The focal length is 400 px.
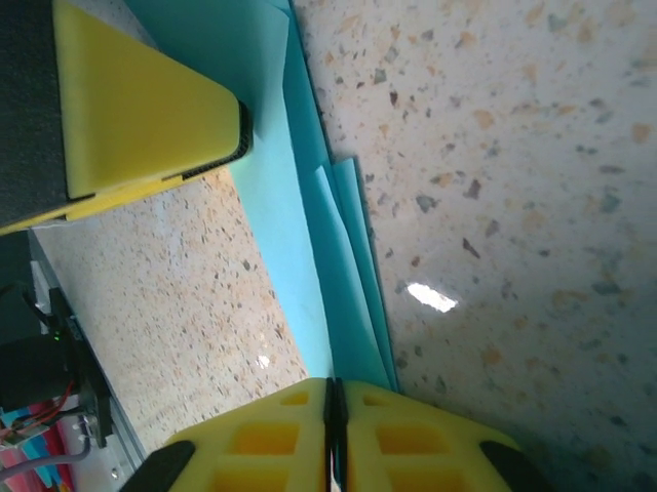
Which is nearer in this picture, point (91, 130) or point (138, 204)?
point (91, 130)

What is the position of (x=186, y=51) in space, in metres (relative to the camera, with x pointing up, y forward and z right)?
(0.063, 0.125, -0.045)

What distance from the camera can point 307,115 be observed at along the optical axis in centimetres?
9.2

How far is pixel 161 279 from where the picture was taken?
0.191 metres

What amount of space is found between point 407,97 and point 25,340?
43.8 centimetres

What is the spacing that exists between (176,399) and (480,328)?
18.2 cm

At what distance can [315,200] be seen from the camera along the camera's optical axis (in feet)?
0.306

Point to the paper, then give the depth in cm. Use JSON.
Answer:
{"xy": [309, 226], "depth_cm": 9.5}

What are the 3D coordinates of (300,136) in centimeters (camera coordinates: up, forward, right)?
(2.7, 9.4, -0.7)

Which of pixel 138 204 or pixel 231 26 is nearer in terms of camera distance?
pixel 231 26

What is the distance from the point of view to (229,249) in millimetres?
136

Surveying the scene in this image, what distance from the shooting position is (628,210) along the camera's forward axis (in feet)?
0.171

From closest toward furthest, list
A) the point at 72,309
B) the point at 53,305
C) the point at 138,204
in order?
the point at 138,204 < the point at 72,309 < the point at 53,305

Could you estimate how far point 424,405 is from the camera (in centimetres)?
7.5

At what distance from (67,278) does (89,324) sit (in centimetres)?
8.4

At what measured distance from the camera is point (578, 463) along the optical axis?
62 millimetres

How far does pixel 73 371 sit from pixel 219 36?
382 millimetres

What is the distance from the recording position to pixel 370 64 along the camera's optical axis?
0.080 meters
